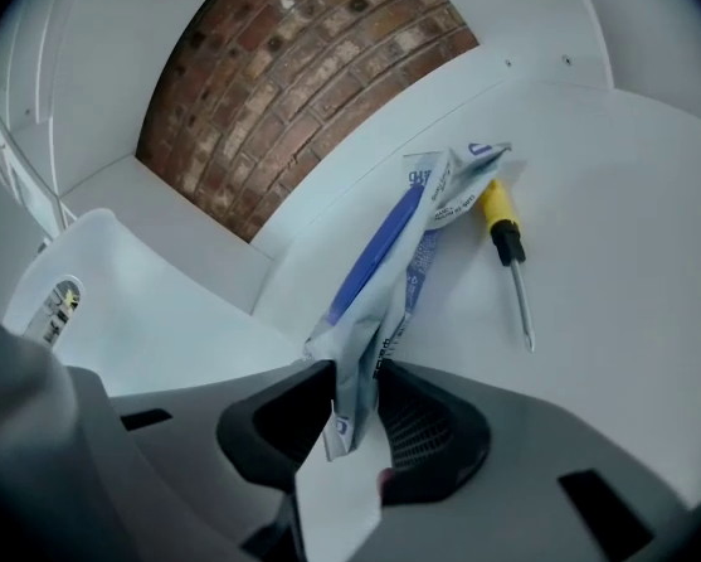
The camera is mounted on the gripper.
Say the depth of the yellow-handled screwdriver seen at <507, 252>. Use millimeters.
87 millimeters
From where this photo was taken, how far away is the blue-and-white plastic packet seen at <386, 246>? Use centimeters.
10.1 centimeters
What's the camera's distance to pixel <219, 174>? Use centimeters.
41.0 centimeters
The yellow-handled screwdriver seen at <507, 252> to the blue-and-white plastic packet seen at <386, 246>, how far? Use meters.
0.070 meters
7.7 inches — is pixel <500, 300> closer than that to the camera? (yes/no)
yes
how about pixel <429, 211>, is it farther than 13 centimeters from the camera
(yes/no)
no
